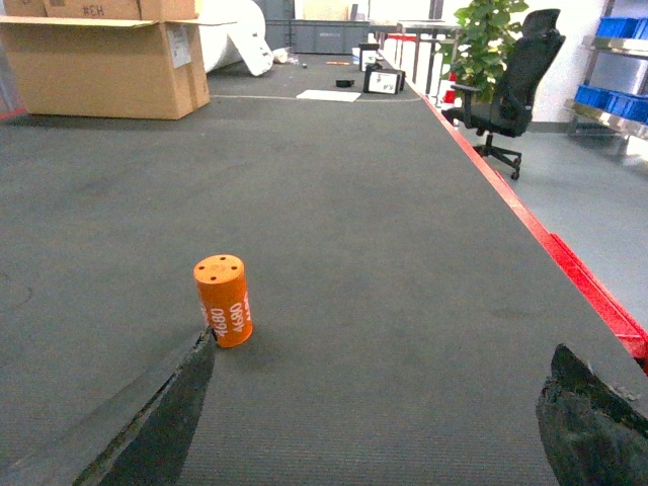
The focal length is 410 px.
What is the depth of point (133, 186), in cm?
73.9
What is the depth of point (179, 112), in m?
1.145
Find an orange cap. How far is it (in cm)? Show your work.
Pixel: (225, 300)
Opposite edges: (216, 254), (230, 347)
Span in the image = √((230 − 216)² + (347 − 254)²) = 94 px
True span ≈ 9.1 cm
Distance = focal length × true span ÷ span in the image = 410 × 9.1 ÷ 94 = 39.7 cm
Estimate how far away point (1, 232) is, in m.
0.583
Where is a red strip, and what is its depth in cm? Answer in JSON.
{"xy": [567, 267], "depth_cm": 53.5}
